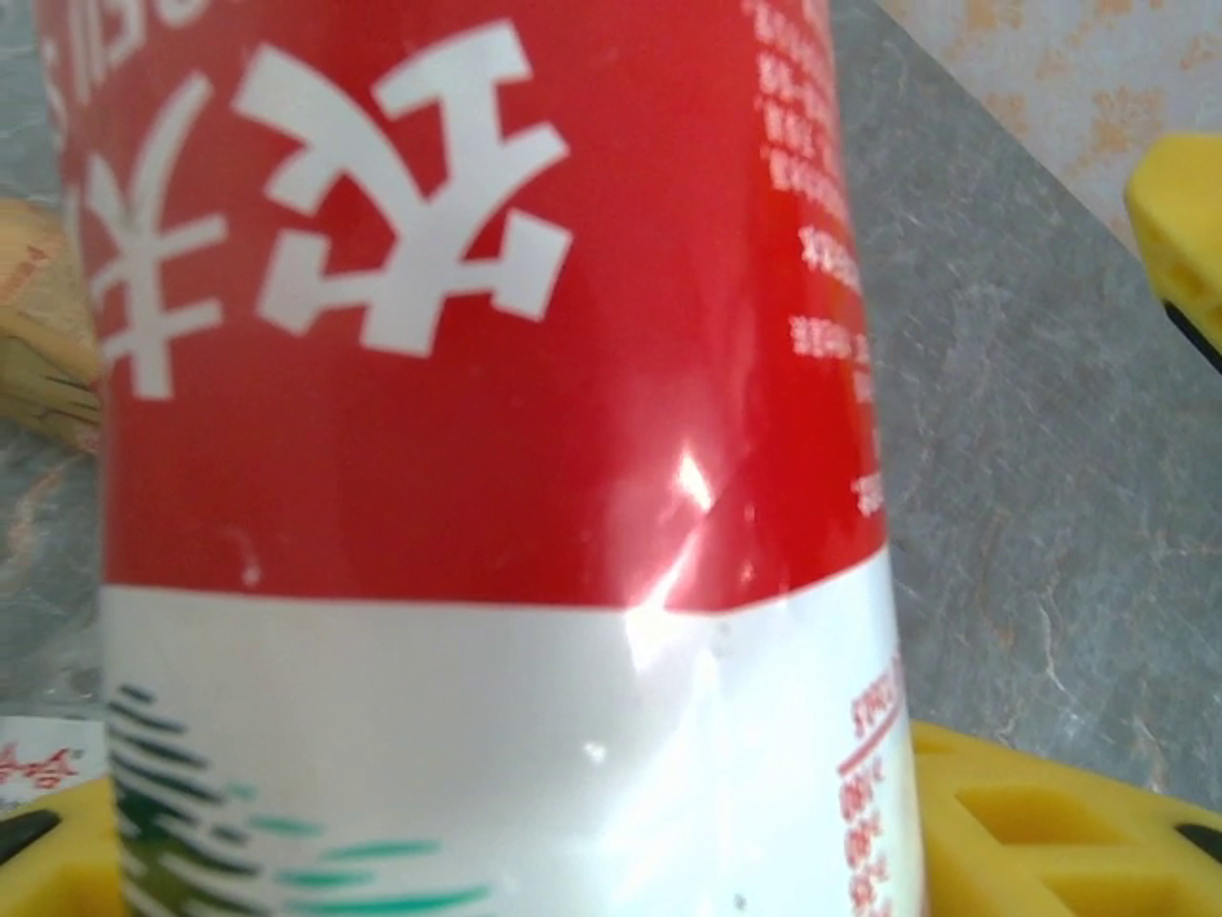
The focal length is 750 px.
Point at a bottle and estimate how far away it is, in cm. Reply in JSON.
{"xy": [499, 616], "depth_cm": 4.5}
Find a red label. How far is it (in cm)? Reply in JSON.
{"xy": [478, 297], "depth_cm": 4.7}
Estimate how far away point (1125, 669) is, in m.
0.36
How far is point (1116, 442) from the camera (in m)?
0.43
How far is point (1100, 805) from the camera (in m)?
0.07
